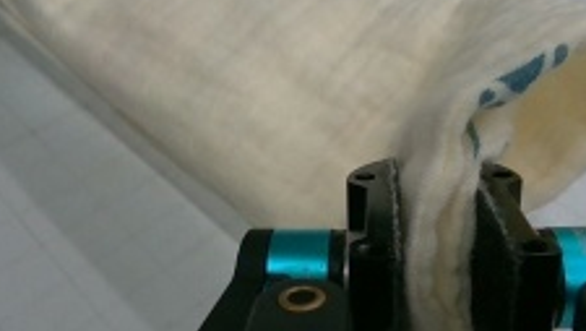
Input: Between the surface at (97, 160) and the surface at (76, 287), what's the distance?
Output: It's about 6.1 centimeters.
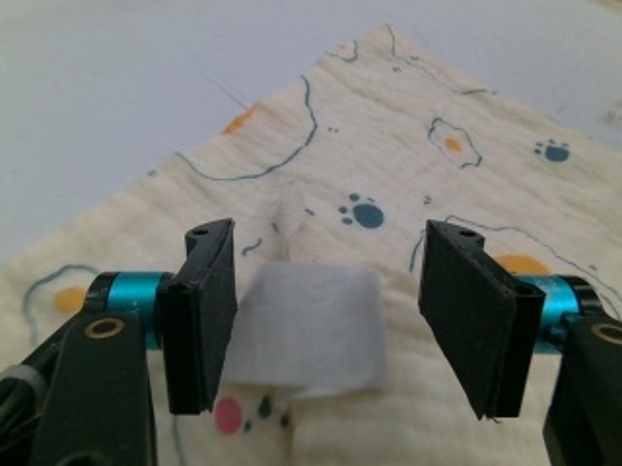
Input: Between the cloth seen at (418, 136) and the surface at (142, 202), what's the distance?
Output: It's about 12.9 centimeters.
